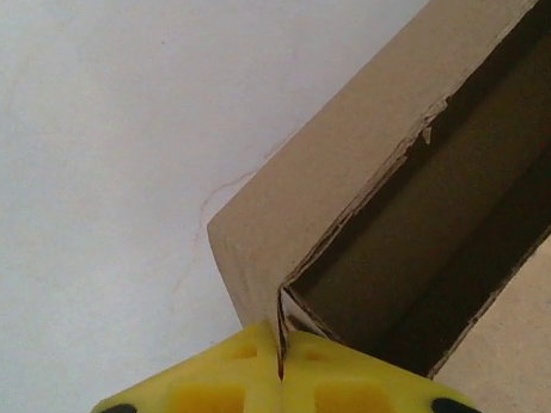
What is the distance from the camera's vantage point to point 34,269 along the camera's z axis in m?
0.26

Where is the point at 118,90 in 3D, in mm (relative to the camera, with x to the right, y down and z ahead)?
(-96, -72, 286)

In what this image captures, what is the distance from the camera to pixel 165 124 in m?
0.28

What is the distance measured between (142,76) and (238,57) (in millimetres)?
61

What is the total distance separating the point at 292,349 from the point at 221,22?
0.855ft

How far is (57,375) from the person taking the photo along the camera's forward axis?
0.835ft

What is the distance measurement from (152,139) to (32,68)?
0.295ft

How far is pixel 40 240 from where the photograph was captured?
267mm

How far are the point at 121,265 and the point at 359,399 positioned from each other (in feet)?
0.71

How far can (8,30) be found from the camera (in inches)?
11.46

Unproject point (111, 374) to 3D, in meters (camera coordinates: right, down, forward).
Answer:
(-0.087, 0.089, 0.256)

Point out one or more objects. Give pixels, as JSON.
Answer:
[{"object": "paper box", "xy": [373, 166]}]

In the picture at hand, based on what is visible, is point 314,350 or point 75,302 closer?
point 314,350

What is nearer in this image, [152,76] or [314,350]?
[314,350]

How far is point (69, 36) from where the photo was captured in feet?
0.96

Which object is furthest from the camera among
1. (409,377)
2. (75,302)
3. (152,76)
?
(152,76)

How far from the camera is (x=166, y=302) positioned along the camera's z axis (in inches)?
10.37

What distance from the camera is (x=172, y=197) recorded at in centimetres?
27.4
